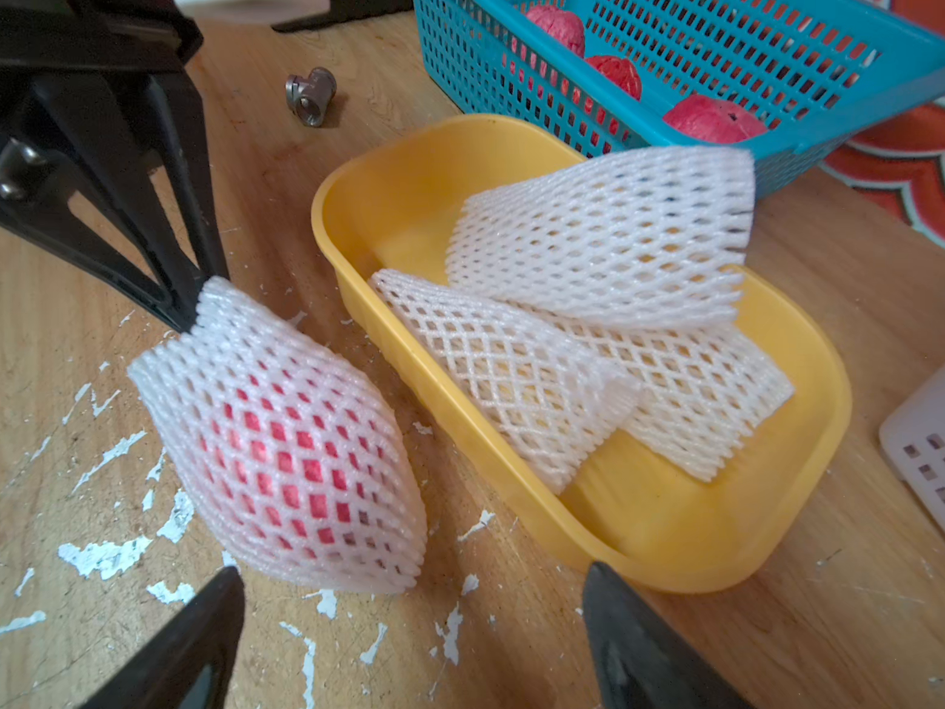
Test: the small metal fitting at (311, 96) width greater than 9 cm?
no

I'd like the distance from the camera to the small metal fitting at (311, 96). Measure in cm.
34.5

